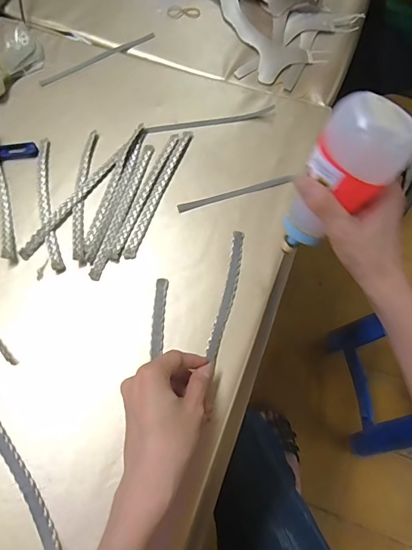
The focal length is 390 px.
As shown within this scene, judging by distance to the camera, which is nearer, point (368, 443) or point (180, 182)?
point (180, 182)

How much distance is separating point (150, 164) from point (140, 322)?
20.4 centimetres

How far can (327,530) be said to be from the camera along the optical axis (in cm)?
99.2

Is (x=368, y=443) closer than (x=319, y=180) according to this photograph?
No

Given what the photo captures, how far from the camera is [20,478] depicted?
351 mm

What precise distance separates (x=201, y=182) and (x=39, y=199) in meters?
0.195

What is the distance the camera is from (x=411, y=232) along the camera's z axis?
1244 mm

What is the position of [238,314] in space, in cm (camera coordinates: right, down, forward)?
(3.4, 4.3, 41.7)

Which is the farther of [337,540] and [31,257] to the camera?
[337,540]

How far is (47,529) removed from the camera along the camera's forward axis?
0.336m

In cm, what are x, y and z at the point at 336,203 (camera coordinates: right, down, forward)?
(10.7, -5.8, 31.7)

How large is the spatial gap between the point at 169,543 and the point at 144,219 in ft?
1.060

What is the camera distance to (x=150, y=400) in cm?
30.9

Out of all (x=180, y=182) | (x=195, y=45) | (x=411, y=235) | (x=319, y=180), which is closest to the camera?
(x=319, y=180)

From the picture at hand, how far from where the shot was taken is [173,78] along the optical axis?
55.1 cm

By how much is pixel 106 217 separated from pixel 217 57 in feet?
1.024

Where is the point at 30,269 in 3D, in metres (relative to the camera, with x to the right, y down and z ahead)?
(-0.196, -0.006, 0.432)

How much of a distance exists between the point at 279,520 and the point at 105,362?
325 millimetres

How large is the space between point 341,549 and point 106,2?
4.188 ft

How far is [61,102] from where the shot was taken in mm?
527

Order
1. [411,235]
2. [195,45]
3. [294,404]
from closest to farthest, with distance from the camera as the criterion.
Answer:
[195,45], [294,404], [411,235]

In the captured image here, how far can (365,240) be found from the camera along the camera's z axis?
320mm

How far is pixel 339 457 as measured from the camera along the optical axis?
3.403ft
